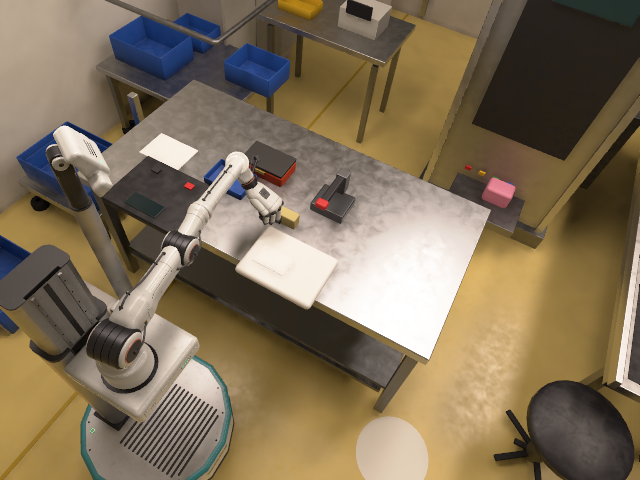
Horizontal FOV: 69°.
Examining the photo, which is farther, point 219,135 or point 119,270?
point 219,135

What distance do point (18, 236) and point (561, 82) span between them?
3149 millimetres

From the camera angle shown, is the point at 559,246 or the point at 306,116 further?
the point at 306,116

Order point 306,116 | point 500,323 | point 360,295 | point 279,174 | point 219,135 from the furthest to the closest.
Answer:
point 306,116, point 500,323, point 219,135, point 279,174, point 360,295

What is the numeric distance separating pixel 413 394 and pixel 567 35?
1.905 m

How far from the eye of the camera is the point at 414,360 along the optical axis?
5.909 ft

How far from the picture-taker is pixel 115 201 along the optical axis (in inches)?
76.56

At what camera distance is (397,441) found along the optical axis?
7.566 ft

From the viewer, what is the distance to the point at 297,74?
3.936m

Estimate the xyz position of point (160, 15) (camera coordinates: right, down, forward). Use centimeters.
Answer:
(-115.1, -161.9, 334.2)

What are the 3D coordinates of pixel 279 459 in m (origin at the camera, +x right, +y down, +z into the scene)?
(-0.193, 1.046, 2.209)

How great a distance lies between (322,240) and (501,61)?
53.43 inches

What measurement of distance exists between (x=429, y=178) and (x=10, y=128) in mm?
2588

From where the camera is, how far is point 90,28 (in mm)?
2866

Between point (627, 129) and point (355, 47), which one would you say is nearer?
point (627, 129)

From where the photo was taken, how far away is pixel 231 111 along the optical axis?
239.5cm

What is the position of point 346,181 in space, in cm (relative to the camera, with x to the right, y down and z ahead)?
(11.4, -25.2, 199.5)

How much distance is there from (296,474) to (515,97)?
2.208 m

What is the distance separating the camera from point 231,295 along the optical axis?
95.26 inches

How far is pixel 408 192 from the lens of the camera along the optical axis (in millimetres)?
2177

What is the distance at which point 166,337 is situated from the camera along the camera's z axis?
1514mm

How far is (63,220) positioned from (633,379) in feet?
10.248

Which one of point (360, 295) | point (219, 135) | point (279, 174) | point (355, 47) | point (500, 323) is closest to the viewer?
point (360, 295)
